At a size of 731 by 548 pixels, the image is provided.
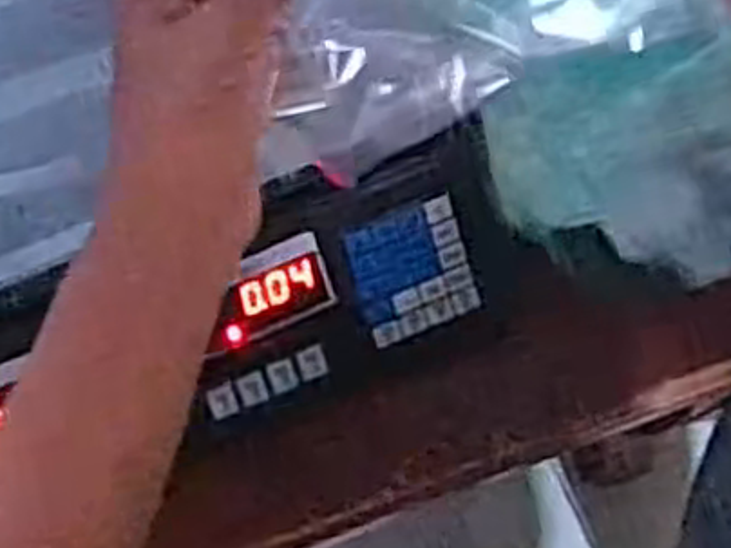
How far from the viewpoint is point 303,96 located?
419 mm

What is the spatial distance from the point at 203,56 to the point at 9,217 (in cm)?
21.5

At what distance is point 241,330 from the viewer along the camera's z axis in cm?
62.3

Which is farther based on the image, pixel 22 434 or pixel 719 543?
pixel 719 543

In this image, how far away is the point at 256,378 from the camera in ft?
2.083

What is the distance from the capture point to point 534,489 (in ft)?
3.439

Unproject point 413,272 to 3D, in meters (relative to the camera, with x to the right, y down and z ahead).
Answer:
(0.023, -0.001, 0.637)

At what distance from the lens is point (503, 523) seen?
1.039 meters

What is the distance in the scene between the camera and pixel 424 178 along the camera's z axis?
0.625 meters

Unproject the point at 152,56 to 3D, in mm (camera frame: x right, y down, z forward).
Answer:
(-68, -69, 403)

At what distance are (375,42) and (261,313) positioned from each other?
216 mm

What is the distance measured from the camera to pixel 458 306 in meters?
0.651

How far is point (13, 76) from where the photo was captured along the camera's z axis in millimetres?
605

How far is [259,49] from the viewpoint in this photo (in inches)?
16.15

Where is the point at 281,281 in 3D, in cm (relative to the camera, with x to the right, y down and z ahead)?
(-4.1, 0.3, 61.9)

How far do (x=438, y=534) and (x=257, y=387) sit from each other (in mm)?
440

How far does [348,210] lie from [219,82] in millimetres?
216

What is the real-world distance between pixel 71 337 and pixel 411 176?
0.914ft
